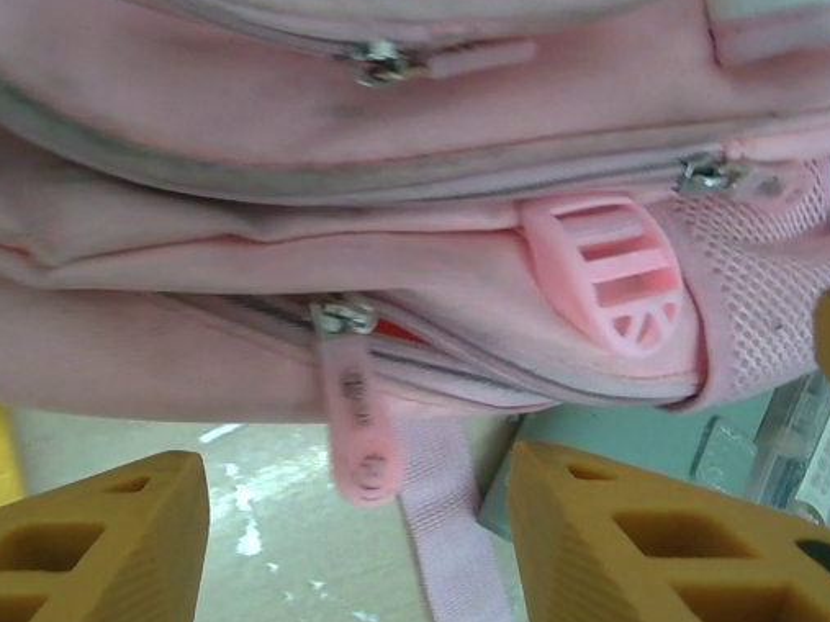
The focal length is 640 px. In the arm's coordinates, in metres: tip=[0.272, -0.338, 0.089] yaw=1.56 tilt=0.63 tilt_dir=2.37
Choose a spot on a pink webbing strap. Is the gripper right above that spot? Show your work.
Pink webbing strap: at (464, 588)
Spot straight below the gripper: (287, 423)
Error right in the picture: about 0.073 m
Error up in the picture: about -0.071 m
Picture right, in the arm's axes = (cos(yaw), sin(yaw)) = (cos(1.56), sin(1.56)) = (0.011, 1.000)
Picture up, in the arm's axes = (-sin(yaw), cos(yaw)) = (-1.000, 0.011)
Move = error right * picture right + error up * picture up = 0.073 * (0.011, 1.000) + (-0.071) * (-1.000, 0.011) = (0.072, 0.072) m
New position = tip + move = (0.272, -0.338) + (0.072, 0.072) = (0.344, -0.266) m
Distance to move = sqrt(0.072^2 + 0.072^2) = 0.102 m
Lined up (within 0.02 m)? 0.102 >= 0.02, so no
